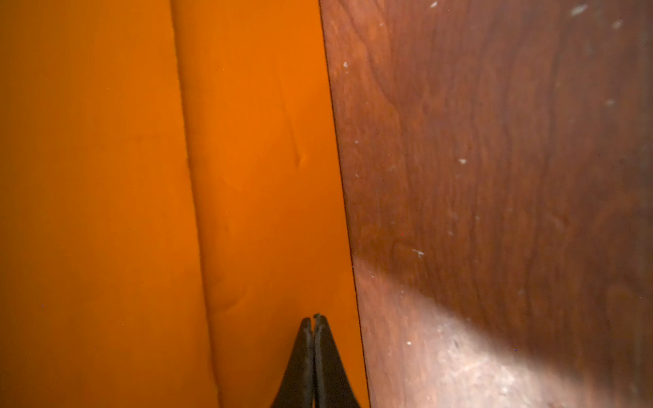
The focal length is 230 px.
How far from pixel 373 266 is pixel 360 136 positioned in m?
0.060

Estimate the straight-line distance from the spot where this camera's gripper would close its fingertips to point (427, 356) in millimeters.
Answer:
48

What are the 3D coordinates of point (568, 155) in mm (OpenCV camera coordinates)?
(74, -13, 67)

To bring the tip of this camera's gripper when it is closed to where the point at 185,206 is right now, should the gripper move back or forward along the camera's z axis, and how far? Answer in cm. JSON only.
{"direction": "back", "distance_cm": 2.4}

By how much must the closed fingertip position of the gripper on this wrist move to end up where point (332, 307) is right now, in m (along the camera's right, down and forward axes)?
(0.007, -0.003, 0.016)

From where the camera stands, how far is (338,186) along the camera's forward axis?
0.117 meters

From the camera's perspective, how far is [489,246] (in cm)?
8.1

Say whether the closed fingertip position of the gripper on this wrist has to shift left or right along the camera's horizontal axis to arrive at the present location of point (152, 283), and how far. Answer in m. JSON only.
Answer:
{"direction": "left", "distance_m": 0.048}

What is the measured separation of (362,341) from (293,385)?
2.72 inches

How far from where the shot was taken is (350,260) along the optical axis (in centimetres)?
11.9

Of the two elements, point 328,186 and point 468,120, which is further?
point 328,186

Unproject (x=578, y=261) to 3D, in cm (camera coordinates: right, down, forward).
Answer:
(7.7, 1.7, 6.7)

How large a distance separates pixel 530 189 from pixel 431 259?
0.039 m

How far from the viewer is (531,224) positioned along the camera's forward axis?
0.073 metres

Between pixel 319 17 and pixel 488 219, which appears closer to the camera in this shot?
pixel 488 219

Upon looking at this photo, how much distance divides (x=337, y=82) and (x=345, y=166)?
0.040m

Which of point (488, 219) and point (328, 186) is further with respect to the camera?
point (328, 186)

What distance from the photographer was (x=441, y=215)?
0.090 metres

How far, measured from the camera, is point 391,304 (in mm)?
108

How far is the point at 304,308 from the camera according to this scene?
0.103 meters

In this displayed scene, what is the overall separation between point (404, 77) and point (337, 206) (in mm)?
61

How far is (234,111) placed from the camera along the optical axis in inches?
3.33

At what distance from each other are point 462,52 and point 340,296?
0.107 metres

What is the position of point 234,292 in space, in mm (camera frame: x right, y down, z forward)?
(-31, 31, 84)

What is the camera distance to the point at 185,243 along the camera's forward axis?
0.072m
